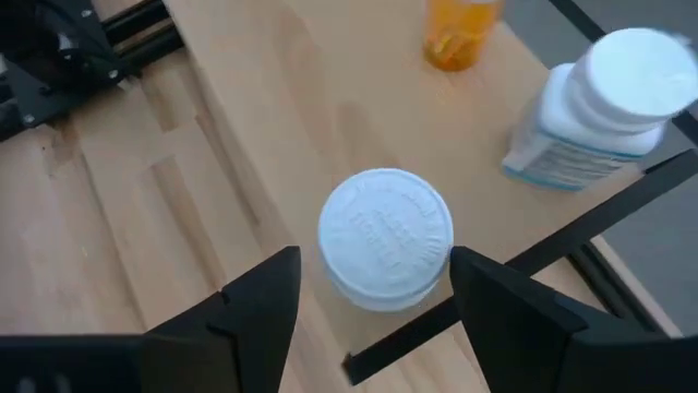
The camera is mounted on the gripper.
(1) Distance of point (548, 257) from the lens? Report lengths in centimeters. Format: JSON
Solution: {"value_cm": 16.6}
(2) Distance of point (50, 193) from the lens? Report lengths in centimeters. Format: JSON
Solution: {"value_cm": 40.3}
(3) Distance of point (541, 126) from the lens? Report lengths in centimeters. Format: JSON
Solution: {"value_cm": 16.4}
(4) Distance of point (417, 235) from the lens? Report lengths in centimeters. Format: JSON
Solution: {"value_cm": 11.3}
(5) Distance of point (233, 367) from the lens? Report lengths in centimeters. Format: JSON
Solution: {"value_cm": 5.9}
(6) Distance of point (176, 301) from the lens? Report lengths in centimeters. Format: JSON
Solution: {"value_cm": 35.6}
